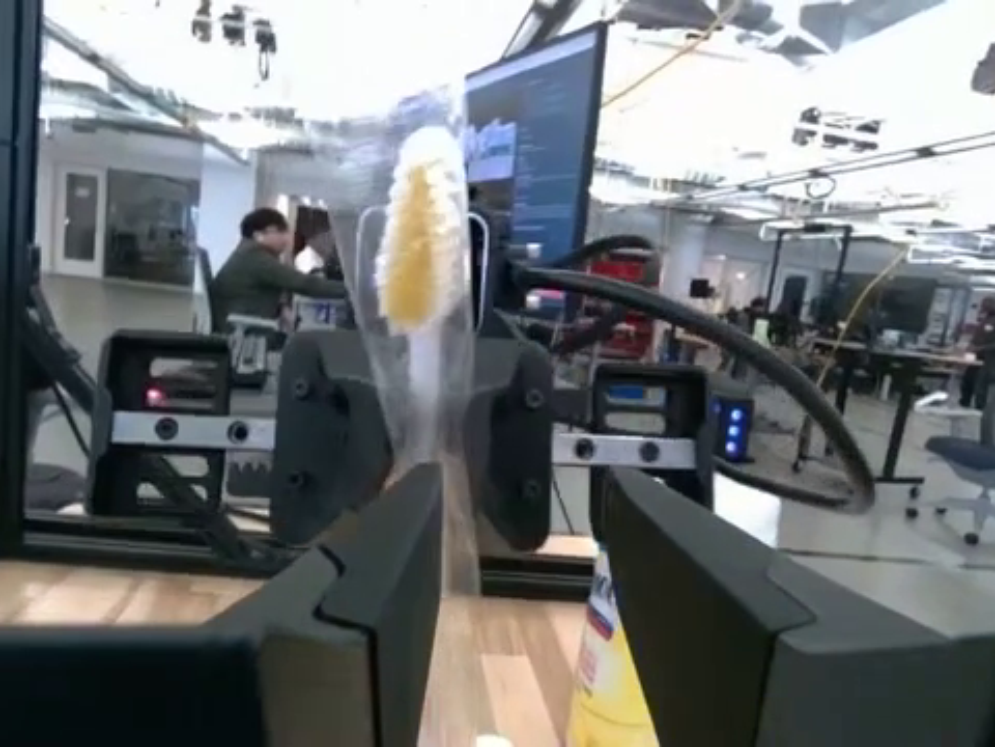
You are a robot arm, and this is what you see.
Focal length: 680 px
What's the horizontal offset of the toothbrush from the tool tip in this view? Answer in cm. 1.7 to the left
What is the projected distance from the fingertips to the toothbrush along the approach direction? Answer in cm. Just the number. 1.0
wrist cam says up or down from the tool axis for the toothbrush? up
